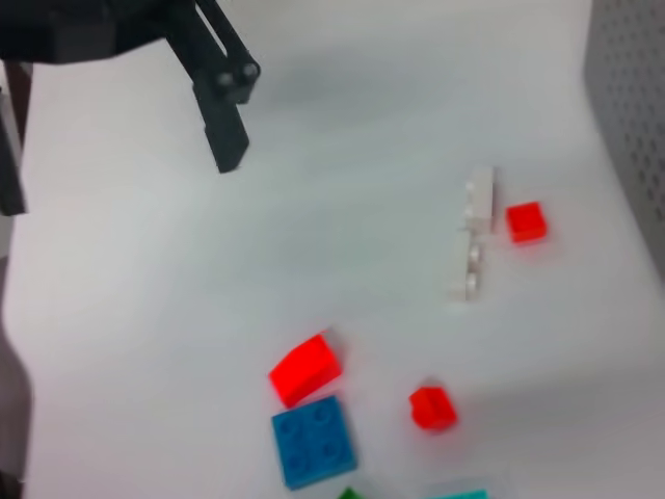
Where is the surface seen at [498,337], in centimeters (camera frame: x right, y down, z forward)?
(7.3, 3.8, 29.1)

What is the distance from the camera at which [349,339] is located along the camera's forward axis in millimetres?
305

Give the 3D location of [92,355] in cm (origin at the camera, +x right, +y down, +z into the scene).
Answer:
(-12.8, 5.3, 33.0)

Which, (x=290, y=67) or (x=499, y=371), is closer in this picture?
(x=499, y=371)

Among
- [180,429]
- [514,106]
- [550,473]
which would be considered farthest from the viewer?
[514,106]

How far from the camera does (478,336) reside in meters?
0.293

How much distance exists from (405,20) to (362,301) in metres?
0.201

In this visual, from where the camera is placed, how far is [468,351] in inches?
11.41

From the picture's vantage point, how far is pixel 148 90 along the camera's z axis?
1.393 ft

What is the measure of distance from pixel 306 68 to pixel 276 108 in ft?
0.119

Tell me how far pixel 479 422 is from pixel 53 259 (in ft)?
0.835

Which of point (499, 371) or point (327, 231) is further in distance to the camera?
point (327, 231)

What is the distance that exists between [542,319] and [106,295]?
0.228 m

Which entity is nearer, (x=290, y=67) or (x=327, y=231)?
(x=327, y=231)

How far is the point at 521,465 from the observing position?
26.2 cm

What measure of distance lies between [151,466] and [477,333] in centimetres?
16.3

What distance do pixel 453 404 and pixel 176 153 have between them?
22.8 cm

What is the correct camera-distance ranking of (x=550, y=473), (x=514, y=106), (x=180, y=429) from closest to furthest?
(x=550, y=473)
(x=180, y=429)
(x=514, y=106)

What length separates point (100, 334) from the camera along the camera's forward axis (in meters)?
0.335

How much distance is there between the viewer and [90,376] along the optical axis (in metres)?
0.323

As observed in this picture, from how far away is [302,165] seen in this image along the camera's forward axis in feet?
1.199

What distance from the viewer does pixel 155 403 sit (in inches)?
12.12

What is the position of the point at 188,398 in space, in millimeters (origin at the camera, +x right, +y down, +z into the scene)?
(-73, 70, 306)
